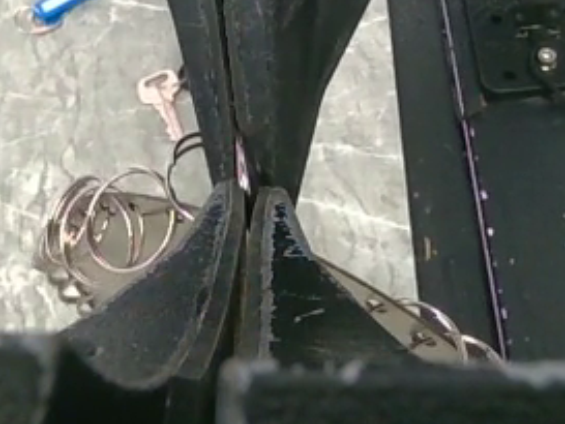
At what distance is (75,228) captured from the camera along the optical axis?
0.442 m

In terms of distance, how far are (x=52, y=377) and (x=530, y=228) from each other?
1.253 feet

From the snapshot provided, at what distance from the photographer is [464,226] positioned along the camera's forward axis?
1.339 ft

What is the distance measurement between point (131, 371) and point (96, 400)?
30 mm

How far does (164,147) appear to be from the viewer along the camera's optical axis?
45.7 cm

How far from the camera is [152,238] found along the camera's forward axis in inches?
16.97

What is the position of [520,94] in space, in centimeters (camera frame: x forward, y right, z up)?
(42.7, 12.7, 6.3)

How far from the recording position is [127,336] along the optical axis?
8.3 cm

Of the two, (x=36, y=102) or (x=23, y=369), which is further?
(x=36, y=102)

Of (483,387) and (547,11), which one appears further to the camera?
(547,11)

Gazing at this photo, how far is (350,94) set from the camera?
454mm

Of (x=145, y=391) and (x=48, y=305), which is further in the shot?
(x=48, y=305)

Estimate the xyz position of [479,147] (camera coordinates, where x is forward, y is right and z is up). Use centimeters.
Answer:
(42.2, 10.3, 3.4)

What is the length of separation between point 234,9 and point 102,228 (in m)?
0.313

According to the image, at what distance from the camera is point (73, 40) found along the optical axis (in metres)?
0.507

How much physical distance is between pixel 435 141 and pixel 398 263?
74 mm

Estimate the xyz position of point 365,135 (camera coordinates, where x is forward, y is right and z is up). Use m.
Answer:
(0.439, 0.045, 0.042)

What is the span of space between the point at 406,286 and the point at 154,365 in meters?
0.331

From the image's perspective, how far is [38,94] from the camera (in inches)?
19.32

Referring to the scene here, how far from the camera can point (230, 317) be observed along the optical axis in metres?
0.091

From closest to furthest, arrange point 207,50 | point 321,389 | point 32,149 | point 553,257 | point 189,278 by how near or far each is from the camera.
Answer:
point 321,389 < point 189,278 < point 207,50 < point 553,257 < point 32,149

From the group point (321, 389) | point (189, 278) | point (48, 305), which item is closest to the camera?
point (321, 389)

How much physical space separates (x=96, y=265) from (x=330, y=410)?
40.8 centimetres
